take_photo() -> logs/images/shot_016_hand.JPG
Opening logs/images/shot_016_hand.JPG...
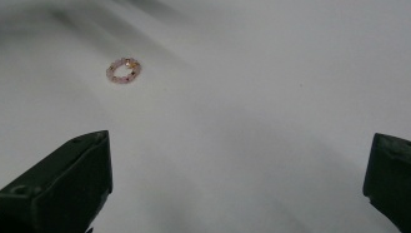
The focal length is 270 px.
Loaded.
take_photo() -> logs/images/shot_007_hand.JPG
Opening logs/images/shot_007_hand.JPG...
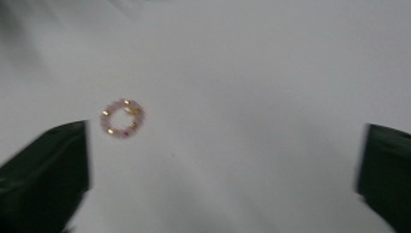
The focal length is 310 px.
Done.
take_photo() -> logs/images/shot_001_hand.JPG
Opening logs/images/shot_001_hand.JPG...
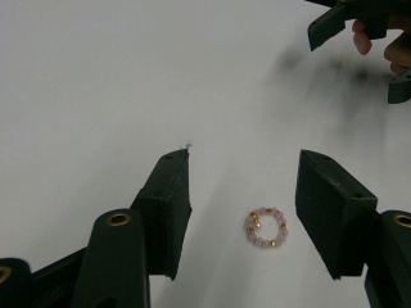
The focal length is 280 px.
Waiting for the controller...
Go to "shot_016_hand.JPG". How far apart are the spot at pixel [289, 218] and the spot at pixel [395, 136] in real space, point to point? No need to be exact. Estimated: 3 in.
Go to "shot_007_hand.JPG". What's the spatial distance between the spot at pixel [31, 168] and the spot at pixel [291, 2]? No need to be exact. About 9 in apart.
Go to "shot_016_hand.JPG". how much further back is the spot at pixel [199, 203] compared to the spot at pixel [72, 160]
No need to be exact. The spot at pixel [199, 203] is farther by 3 in.
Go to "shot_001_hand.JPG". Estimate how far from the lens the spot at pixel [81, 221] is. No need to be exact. 7 in, roughly.
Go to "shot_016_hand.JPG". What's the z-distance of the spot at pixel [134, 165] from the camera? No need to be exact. Around 6 in.
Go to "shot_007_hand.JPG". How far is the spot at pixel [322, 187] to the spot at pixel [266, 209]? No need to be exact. That's roughly 1 in.
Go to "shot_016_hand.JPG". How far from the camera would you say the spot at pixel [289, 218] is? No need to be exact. About 5 in.
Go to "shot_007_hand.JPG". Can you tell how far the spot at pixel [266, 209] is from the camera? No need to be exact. About 6 in.
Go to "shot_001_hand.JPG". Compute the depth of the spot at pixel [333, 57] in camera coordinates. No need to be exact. Looks like 13 in.
